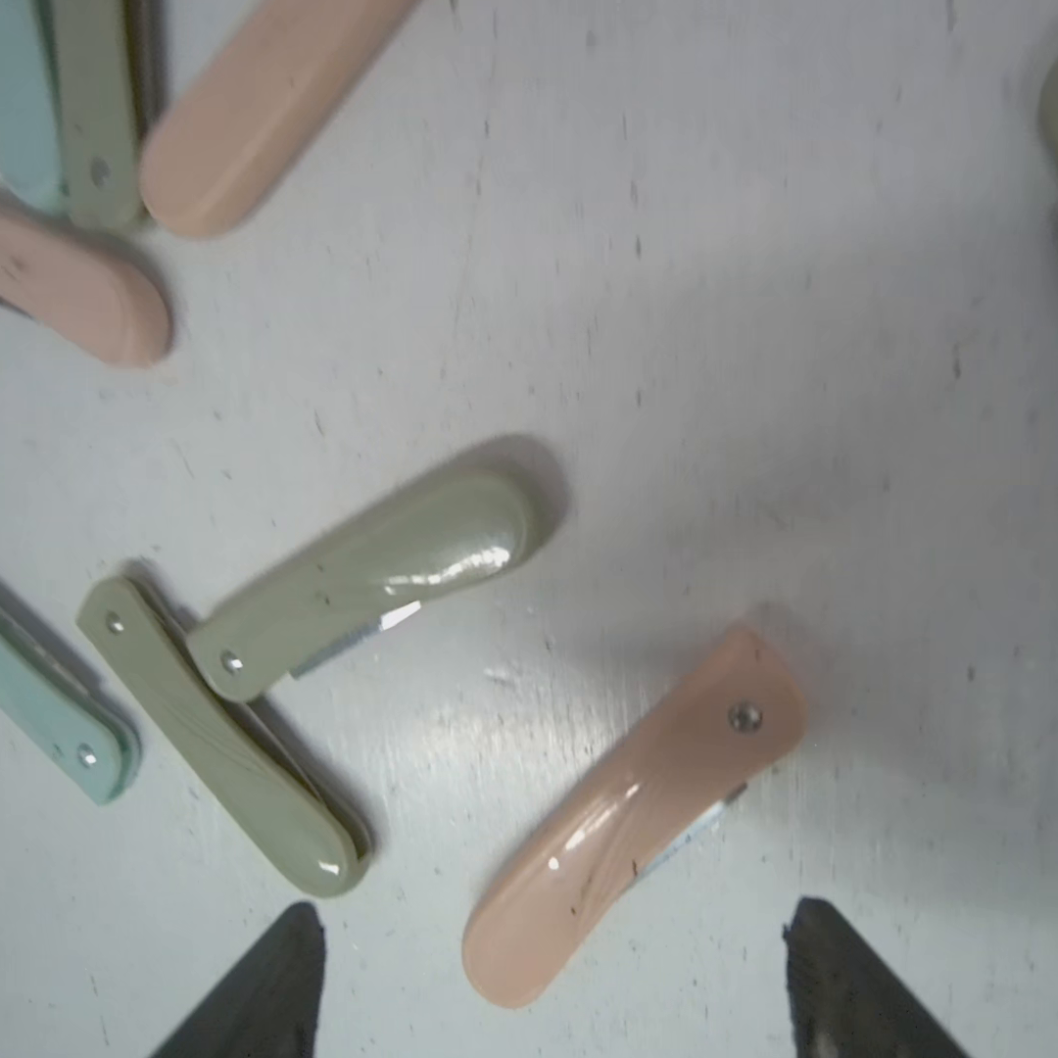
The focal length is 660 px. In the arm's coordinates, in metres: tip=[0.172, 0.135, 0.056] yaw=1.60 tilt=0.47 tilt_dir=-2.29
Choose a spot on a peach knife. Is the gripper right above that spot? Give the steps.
Peach knife: pixel (635, 818)
Where the gripper would land: (589, 806)
Error right in the image ≈ 0.009 m
Error up in the image ≈ 0.000 m
Image right, in the arm's axes = (cos(yaw), sin(yaw)) = (cos(1.60), sin(1.60)) = (-0.029, 1.000)
Image up, in the arm's axes = (-sin(yaw), cos(yaw)) = (-1.000, -0.029)
Move = error right · image right + error up · image up = 0.009 · (-0.029, 1.000) + 0.000 · (-1.000, -0.029) = (0.000, 0.009) m
New position = tip + move = (0.172, 0.135) + (0.000, 0.009) = (0.172, 0.144) m
Length of the move = √(0.000² + 0.009²) = 0.009 m
Lined up (within 0.02 m)? 0.009 < 0.02, so yes
